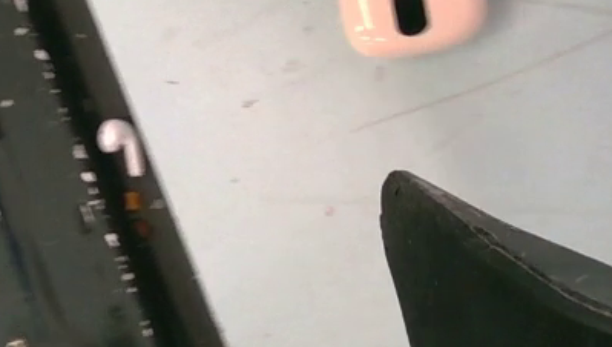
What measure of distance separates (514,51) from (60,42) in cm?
21.3

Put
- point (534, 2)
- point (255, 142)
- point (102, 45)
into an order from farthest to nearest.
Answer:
point (102, 45) → point (255, 142) → point (534, 2)

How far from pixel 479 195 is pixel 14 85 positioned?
0.229 m

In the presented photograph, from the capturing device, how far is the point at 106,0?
1.006 feet

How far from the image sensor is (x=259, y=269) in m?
0.309

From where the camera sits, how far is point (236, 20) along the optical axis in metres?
0.294

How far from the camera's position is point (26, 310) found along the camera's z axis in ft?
1.104

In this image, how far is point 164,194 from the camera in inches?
13.03

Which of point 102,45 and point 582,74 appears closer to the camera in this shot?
point 582,74

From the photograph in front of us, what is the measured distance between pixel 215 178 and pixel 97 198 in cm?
6.4

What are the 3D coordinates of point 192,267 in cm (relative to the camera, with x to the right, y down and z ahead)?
(-5.5, 4.5, 31.7)

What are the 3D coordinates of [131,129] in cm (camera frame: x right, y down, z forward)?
(-8.9, -2.2, 32.6)

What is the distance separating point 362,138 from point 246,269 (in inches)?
3.19

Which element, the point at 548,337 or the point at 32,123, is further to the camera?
the point at 32,123

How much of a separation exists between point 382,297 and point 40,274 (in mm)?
172

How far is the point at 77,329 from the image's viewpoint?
33.2 cm

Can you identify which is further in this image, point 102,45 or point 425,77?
point 102,45

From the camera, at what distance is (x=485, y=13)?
259mm

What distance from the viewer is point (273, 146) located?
299 mm

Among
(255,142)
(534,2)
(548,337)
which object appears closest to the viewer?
(548,337)

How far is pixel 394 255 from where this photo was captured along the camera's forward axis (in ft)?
0.486

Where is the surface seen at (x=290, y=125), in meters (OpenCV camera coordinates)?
(-0.008, -0.022, 0.296)

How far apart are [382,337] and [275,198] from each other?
0.242 feet
